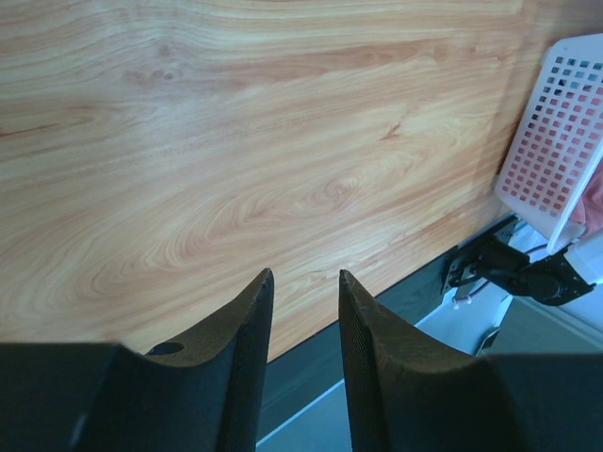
What's the spatial distance between the spot at x=124, y=109 and the spot at x=106, y=289? In millimeters, please. Answer in JSON.
=> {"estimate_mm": 103}
What's the spatial distance between the spot at x=316, y=410 and the spot at x=334, y=373? In millimeters, please. Answer in JSON.
=> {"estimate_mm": 61}
What's the spatial distance between the spot at x=466, y=179 and the spot at x=528, y=330? In millimeters, please. Answer in JSON.
=> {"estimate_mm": 657}
How far does the spot at x=334, y=373 lie from the point of view of this shot? In millimeters, please. Answer in JSON.
=> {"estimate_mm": 452}
Tell me by how much the spot at x=466, y=179 is farther from the camera than the spot at x=106, y=289. In millimeters, please. Answer in JSON.
=> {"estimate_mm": 233}
the spot at x=124, y=109 or the spot at x=528, y=330 nearer to camera
Answer in JSON.
=> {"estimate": "spot at x=124, y=109"}
Identify the one closer to the camera: the spot at x=188, y=136 or the spot at x=316, y=410. Answer in JSON.
=> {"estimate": "spot at x=188, y=136"}
